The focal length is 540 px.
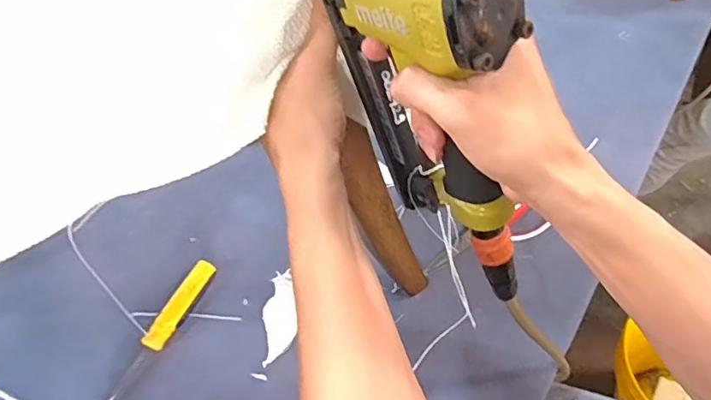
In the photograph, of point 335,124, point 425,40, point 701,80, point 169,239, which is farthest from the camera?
point 701,80

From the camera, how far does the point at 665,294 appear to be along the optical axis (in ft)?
0.86

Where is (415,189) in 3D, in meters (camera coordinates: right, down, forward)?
(0.046, -0.008, 0.395)

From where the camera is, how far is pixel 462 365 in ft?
1.82

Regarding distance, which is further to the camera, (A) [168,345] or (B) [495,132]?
(A) [168,345]

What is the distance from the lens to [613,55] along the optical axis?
0.84 m

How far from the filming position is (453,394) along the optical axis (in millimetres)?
537

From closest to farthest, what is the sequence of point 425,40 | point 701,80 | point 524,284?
point 425,40 < point 524,284 < point 701,80

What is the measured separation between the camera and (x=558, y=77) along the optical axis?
844 millimetres

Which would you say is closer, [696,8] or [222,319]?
[222,319]

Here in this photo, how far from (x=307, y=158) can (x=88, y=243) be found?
1.867ft

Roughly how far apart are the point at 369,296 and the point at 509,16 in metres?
0.17

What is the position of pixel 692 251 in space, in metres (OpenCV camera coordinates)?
(0.181, 0.028, 0.264)

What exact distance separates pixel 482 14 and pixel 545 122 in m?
0.07

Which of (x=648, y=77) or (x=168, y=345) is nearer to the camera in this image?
(x=168, y=345)

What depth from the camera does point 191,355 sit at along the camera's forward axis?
643mm

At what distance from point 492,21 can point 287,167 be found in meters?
0.15

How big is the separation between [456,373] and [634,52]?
2.061 feet

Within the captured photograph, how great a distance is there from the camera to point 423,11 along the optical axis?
238mm

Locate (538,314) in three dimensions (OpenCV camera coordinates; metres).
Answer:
(0.214, 0.134, 0.599)

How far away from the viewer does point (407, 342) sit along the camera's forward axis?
58.6 centimetres

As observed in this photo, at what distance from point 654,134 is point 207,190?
2.126ft

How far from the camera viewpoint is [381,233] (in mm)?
520
